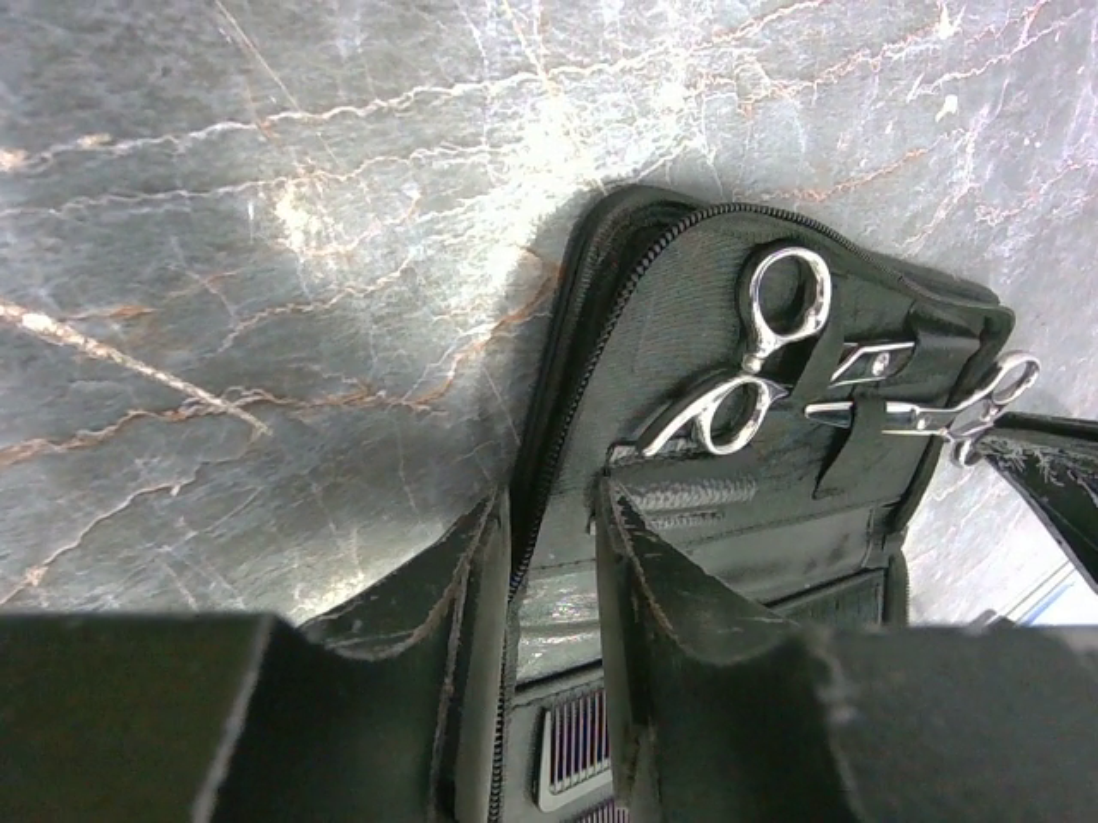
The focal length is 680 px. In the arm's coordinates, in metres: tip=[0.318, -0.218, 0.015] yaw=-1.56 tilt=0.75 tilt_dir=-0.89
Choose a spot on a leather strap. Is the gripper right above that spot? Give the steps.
Leather strap: pixel (1047, 455)
Going straight down, the gripper lands at: (546, 494)
Error right in the picture ~ 0.227 m
Error up in the picture ~ -0.053 m (measured in the arm's xy plane; from this camera angle, the point appears above the landing spot)
Picture right, in the arm's axes = (cos(yaw), sin(yaw)) = (cos(-1.56), sin(-1.56)) = (0.011, -1.000)
Picture up, in the arm's axes = (-sin(yaw), cos(yaw)) = (1.000, 0.011)
Move = error right * picture right + error up * picture up = 0.227 * (0.011, -1.000) + (-0.053) * (1.000, 0.011) = (-0.051, -0.228) m
Goal = tip + move = (0.318, -0.218) + (-0.051, -0.228) = (0.267, -0.446) m
Length of the move = sqrt((-0.051)**2 + (-0.228)**2) = 0.234 m
Lined up (within 0.02 m)? 0.234 >= 0.02, so no
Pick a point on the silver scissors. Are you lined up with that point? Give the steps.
Silver scissors: pixel (764, 342)
Going straight down, the gripper lands at: (546, 494)
Error right in the picture ~ 0.065 m
Error up in the picture ~ 0.023 m
Picture right, in the arm's axes = (cos(yaw), sin(yaw)) = (cos(-1.56), sin(-1.56)) = (0.011, -1.000)
Picture up, in the arm's axes = (-sin(yaw), cos(yaw)) = (1.000, 0.011)
Move = error right * picture right + error up * picture up = 0.065 * (0.011, -1.000) + 0.023 * (1.000, 0.011) = (0.024, -0.065) m
Goal = tip + move = (0.318, -0.218) + (0.024, -0.065) = (0.342, -0.283) m
Length of the move = sqrt(0.024**2 + (-0.065)**2) = 0.069 m
Lined up (within 0.02 m)? 0.069 >= 0.02, so no
